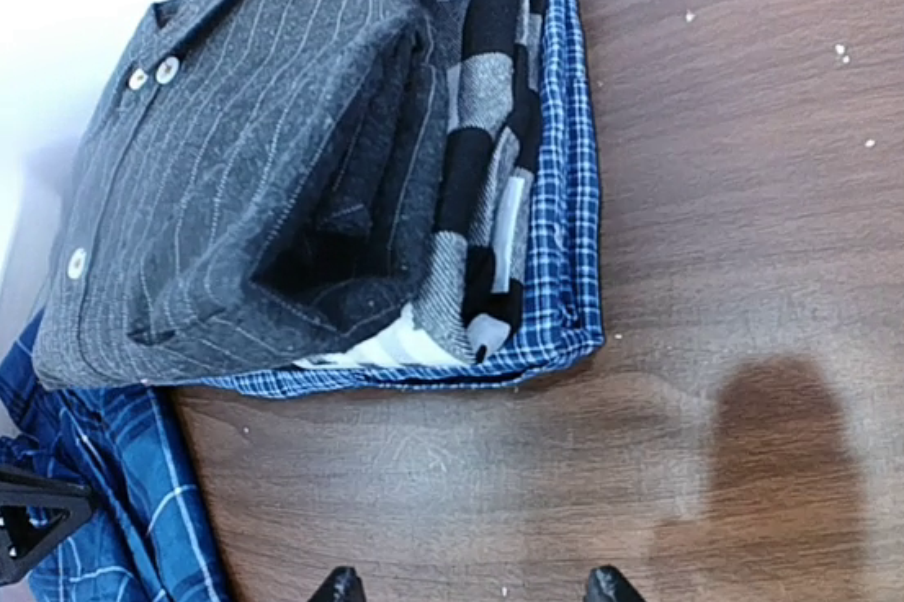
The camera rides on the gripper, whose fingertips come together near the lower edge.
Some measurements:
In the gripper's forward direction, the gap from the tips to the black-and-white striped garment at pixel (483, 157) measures 8.6 cm.
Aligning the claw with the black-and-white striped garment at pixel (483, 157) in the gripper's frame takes 0.3 cm to the right and 6.4 cm up.
